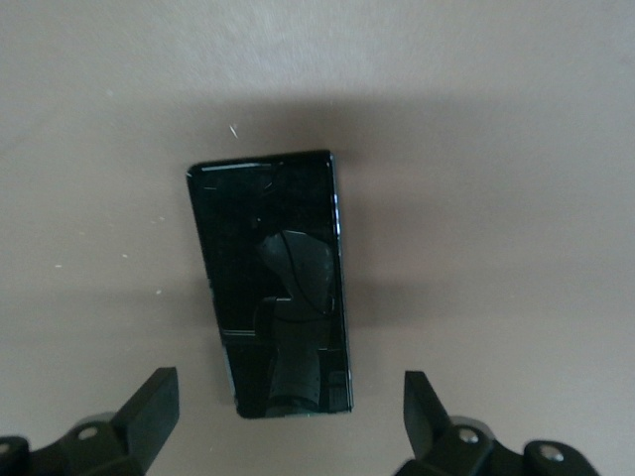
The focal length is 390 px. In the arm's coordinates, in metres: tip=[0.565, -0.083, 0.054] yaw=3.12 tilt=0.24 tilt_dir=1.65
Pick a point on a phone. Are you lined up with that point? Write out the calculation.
Phone: pixel (270, 283)
Spot straight below the gripper: (296, 323)
Gap right in the picture ≈ -0.013 m
Gap up in the picture ≈ 0.024 m
Picture right, in the arm's axes = (cos(yaw), sin(yaw)) = (cos(3.12), sin(3.12)) = (-1.000, 0.022)
Picture up, in the arm's axes = (-sin(yaw), cos(yaw)) = (-0.022, -1.000)
Move = gap right × picture right + gap up × picture up = -0.013 × (-1.000, 0.022) + 0.024 × (-0.022, -1.000) = (0.012, -0.024) m
New position = tip + move = (0.565, -0.083) + (0.012, -0.024) = (0.577, -0.107) m
Length of the move = √(0.012² + (-0.024)²) = 0.027 m
Lined up (within 0.02 m)? 0.027 ≥ 0.02, so no
